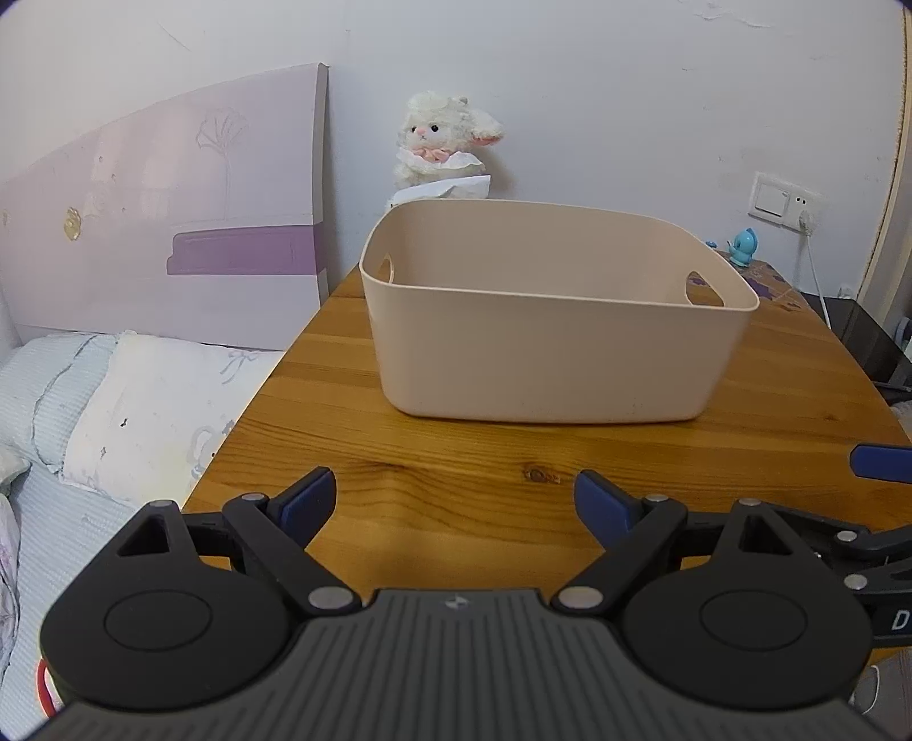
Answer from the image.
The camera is 9.1 in above the table.
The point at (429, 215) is 4.1 in above the table.
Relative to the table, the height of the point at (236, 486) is 0.0 in.
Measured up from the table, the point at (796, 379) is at 0.0 in.
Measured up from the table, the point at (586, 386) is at 2.0 in.
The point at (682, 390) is 1.8 in above the table.
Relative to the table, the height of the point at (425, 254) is 2.5 in.
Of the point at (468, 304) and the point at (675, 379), the point at (675, 379) is lower.
